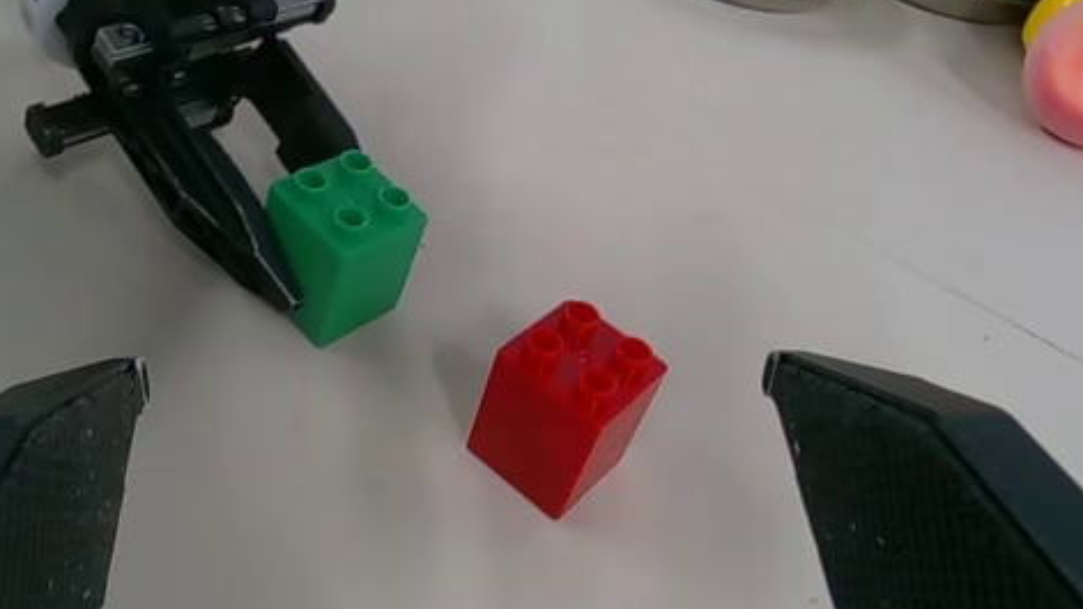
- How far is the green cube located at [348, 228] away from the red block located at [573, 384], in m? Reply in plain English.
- Straight-line distance, the green cube located at [348, 228] to the red block located at [573, 384]: 0.073 metres.
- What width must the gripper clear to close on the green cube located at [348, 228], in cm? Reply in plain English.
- The green cube located at [348, 228] is approximately 3.9 centimetres in width.
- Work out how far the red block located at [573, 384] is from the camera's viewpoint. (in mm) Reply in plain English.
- In camera coordinates, the red block located at [573, 384] has a depth of 218 millimetres.
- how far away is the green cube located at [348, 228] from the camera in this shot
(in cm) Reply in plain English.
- In this image, the depth of the green cube located at [348, 228] is roughly 24.2 centimetres.
